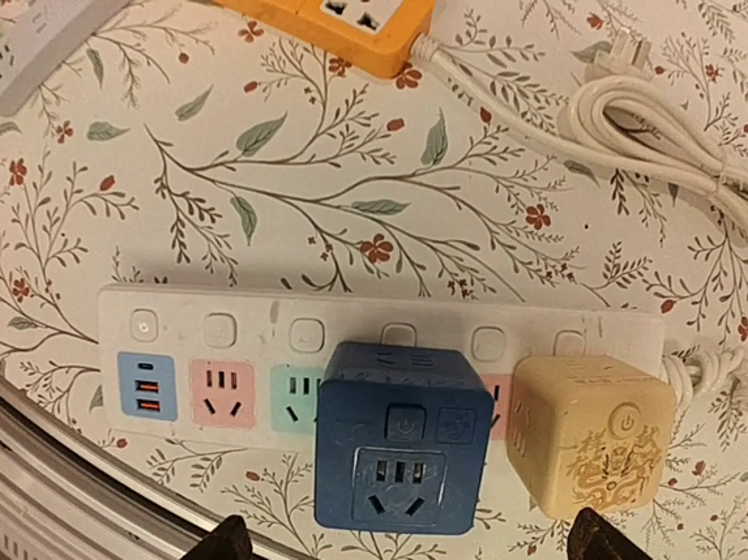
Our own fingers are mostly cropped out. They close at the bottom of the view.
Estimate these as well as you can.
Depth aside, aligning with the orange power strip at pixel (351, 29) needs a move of 2.6 centimeters to the left and 13.3 centimeters up.
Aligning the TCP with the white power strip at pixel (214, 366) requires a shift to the left.
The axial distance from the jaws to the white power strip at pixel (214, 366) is 10.6 centimeters.
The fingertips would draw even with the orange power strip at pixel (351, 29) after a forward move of 16.2 centimeters.
